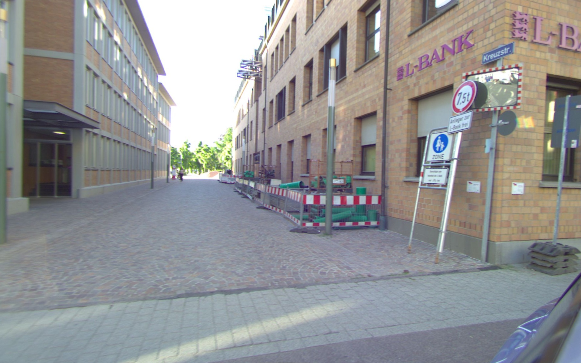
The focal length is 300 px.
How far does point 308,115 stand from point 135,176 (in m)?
18.5

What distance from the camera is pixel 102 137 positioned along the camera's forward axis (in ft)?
60.2

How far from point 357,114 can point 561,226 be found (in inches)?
251

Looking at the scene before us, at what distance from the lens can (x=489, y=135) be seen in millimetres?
5758

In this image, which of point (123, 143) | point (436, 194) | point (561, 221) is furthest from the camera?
point (123, 143)

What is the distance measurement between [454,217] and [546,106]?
2.63 metres

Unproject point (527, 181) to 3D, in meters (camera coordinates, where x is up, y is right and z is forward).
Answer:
(-0.06, 4.56, 5.69)

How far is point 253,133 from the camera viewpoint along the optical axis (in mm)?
33590

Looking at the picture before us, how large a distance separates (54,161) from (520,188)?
2216 centimetres

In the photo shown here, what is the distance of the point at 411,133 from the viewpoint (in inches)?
317

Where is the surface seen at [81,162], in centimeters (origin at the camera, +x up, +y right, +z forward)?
(73, -1021, 1497)

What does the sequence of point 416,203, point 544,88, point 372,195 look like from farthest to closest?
point 372,195 > point 416,203 > point 544,88

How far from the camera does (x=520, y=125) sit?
5.58m

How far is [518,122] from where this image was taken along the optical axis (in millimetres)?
5608

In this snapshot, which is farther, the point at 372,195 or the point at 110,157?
the point at 110,157

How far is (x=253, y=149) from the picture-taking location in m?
33.5

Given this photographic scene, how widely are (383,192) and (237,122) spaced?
43.3 meters

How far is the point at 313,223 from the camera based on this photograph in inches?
326

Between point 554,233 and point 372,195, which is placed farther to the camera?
point 372,195

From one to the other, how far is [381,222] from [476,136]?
3.40 metres

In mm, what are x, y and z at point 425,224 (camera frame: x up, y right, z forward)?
(-1106, 3401, 7388)

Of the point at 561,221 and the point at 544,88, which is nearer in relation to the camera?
the point at 561,221

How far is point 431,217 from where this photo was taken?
716 cm
